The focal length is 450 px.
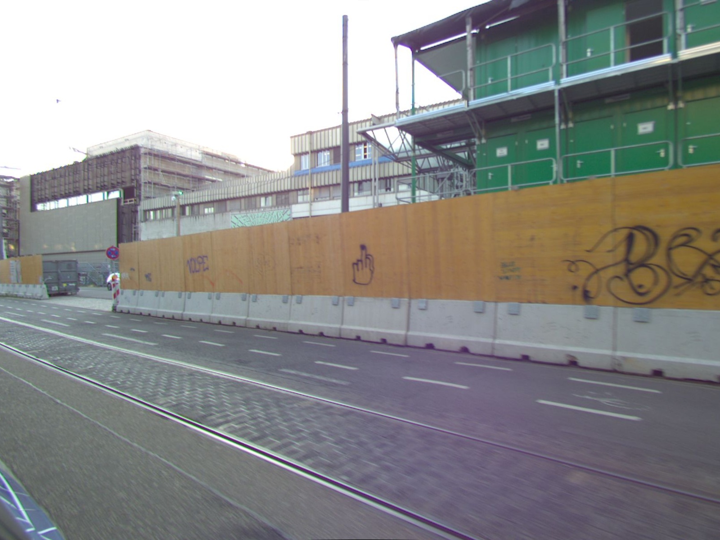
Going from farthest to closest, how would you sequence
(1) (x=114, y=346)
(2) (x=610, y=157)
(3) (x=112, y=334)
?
(3) (x=112, y=334)
(2) (x=610, y=157)
(1) (x=114, y=346)

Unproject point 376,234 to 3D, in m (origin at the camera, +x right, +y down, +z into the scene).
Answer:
(0.37, -0.79, 10.20)

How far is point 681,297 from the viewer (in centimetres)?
651

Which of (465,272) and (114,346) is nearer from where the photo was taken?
(465,272)

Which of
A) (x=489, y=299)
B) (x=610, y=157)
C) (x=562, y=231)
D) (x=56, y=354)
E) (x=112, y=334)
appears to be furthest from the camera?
(x=112, y=334)

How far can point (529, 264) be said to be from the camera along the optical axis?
26.0 feet

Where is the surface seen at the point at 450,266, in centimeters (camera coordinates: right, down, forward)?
(182, -6, 903)

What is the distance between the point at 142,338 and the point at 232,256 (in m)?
3.76

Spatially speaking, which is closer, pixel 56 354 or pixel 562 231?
pixel 562 231

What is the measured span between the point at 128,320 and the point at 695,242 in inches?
697

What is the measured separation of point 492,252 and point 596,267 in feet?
5.92

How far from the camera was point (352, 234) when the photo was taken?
10705 millimetres

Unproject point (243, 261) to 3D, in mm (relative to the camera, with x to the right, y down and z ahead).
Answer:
(-3586, -260, 13845)

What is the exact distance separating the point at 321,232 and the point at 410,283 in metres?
2.97

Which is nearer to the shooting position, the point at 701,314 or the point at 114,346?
the point at 701,314

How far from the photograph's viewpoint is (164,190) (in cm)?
6726

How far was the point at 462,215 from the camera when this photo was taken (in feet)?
28.8

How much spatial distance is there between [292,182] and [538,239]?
1681 inches

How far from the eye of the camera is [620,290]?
7018mm

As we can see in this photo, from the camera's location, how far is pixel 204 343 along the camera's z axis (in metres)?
10.6

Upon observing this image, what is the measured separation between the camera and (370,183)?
43.4m

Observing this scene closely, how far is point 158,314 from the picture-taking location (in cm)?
1745

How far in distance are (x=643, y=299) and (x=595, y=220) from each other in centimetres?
138
